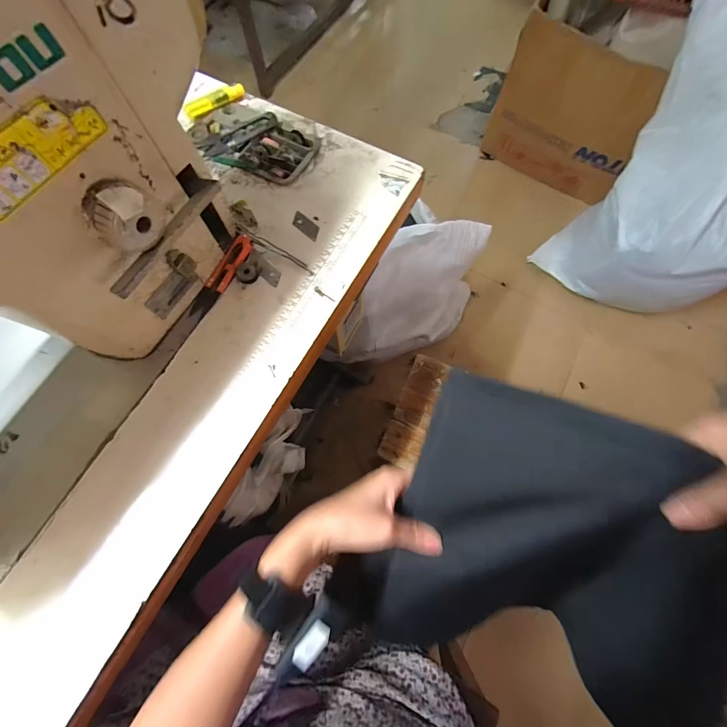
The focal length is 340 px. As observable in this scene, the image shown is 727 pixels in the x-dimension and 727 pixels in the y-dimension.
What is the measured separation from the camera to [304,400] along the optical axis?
951 millimetres

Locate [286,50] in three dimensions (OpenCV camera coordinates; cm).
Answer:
(-34.7, -141.6, 154.8)

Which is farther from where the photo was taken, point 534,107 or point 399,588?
point 534,107

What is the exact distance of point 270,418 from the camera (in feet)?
1.06

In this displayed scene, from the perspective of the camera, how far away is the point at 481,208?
128.4 centimetres

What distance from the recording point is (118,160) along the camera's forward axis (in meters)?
0.23

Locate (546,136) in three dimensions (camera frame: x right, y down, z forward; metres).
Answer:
(0.641, -0.792, 1.196)

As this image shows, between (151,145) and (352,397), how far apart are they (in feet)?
2.85

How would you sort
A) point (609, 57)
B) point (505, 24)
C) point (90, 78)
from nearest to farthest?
point (90, 78) < point (609, 57) < point (505, 24)

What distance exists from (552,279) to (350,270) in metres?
1.09

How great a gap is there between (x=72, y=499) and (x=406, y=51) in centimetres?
208.7

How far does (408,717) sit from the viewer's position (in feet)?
1.14

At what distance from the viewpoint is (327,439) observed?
1012 millimetres

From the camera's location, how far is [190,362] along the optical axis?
329 millimetres

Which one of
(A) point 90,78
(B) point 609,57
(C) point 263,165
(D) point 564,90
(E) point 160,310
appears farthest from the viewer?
(D) point 564,90

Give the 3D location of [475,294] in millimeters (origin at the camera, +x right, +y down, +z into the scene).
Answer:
(393, -242, 1205)

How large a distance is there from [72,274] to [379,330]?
0.55 meters

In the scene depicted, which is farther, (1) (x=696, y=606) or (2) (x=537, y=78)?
(2) (x=537, y=78)

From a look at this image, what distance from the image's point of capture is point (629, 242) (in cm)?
93.1

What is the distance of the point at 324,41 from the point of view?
1.61 m

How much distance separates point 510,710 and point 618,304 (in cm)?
116.4

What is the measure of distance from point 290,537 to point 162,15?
375 mm
